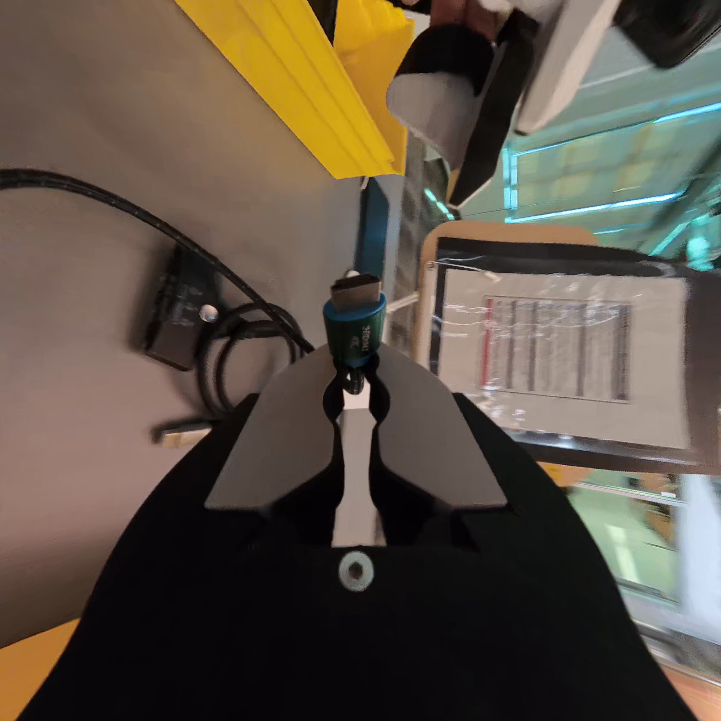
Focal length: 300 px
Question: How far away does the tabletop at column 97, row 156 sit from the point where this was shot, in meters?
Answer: 0.198 meters

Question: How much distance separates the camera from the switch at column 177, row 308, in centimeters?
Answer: 23.0 centimeters

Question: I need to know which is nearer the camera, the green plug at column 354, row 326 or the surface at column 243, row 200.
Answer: The green plug at column 354, row 326

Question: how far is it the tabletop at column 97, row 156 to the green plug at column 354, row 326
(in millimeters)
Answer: 235 millimeters

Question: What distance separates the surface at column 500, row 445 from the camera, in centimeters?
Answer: 7.8 centimeters

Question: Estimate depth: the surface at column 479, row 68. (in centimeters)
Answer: 14.6 centimeters

